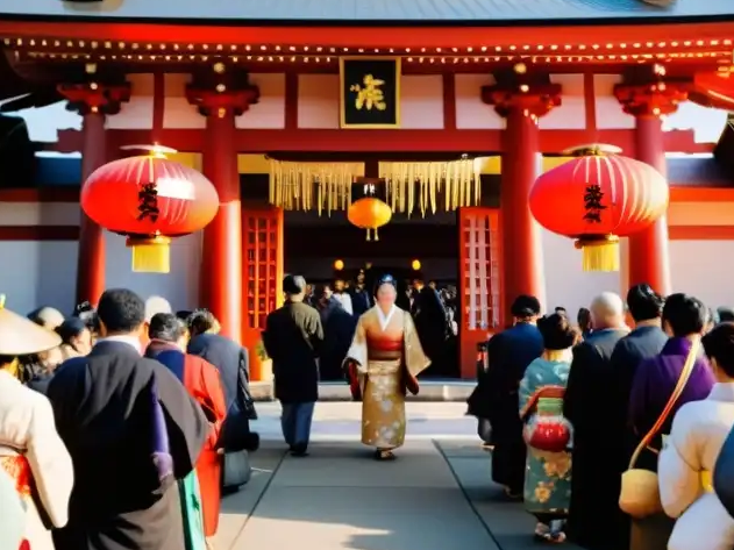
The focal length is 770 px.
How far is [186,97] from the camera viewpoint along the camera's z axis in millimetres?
9504

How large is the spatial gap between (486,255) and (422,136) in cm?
235

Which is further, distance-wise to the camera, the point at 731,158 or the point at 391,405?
the point at 731,158

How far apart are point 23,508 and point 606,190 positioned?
17.8ft

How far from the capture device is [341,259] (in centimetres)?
1727

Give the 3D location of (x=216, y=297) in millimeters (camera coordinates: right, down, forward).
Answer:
(-1764, 266, 9162)

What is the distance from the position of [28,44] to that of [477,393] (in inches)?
237

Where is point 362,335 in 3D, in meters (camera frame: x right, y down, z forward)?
(-0.04, 0.63, 7.92)

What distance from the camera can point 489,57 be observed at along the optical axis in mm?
8778

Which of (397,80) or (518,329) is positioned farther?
(397,80)

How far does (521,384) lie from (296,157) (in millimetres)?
5826

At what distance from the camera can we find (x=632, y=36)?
323 inches

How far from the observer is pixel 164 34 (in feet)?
27.2

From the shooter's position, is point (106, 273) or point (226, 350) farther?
point (106, 273)

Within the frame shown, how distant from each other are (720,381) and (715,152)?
9.36 m

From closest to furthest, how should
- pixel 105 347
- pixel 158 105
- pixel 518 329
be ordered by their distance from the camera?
pixel 105 347, pixel 518 329, pixel 158 105

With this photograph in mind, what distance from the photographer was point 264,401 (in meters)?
10.5

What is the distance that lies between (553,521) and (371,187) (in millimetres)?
6988

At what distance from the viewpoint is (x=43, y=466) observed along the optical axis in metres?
2.83

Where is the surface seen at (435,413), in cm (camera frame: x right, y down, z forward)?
(90, 181, 999)

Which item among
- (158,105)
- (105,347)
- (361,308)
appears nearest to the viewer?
(105,347)

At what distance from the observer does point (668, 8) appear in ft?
28.8

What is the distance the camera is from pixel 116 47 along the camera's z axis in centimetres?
850
